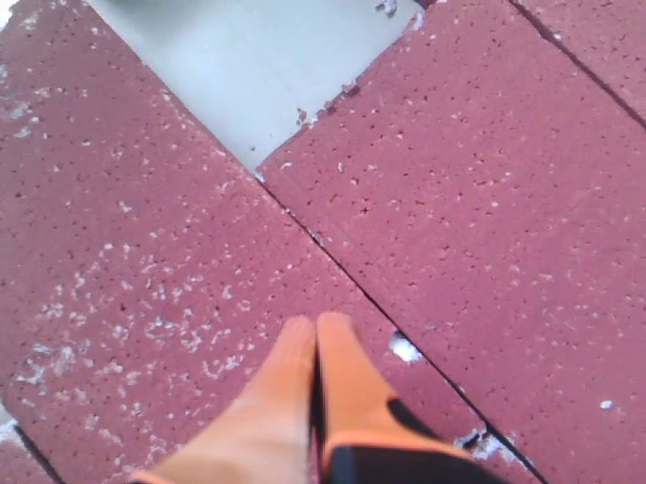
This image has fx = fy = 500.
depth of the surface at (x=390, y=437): 70 mm
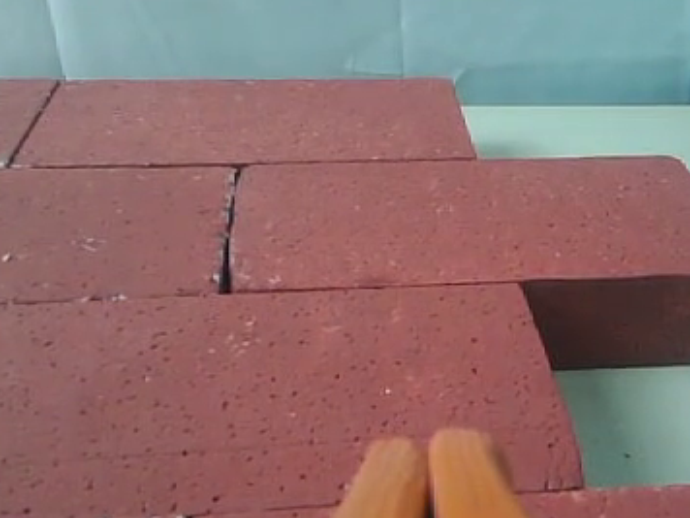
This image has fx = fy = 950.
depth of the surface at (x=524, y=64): 700 mm
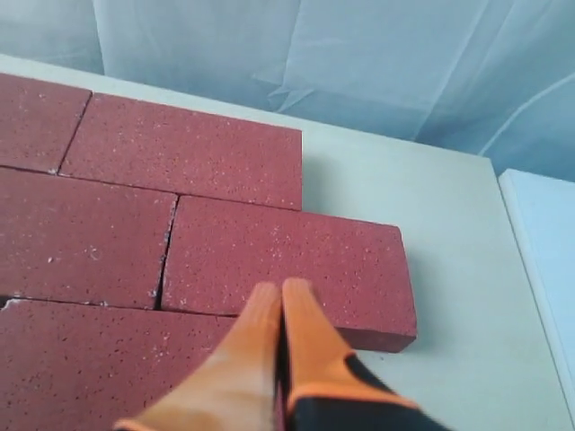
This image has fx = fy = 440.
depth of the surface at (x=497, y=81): 576 mm
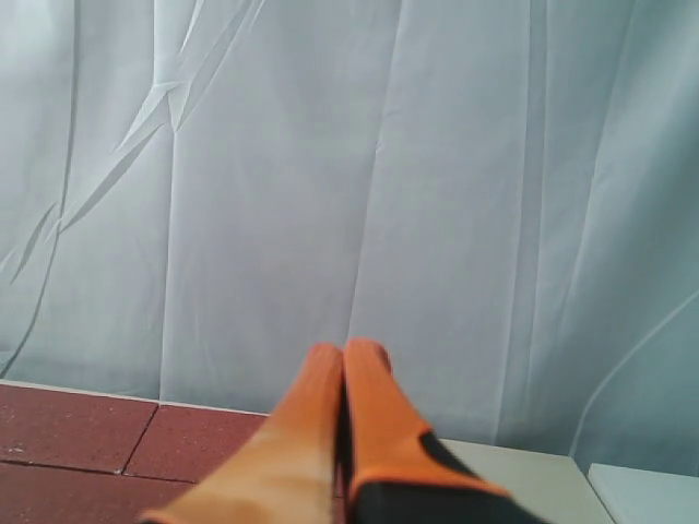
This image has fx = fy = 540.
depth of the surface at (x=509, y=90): 631 mm
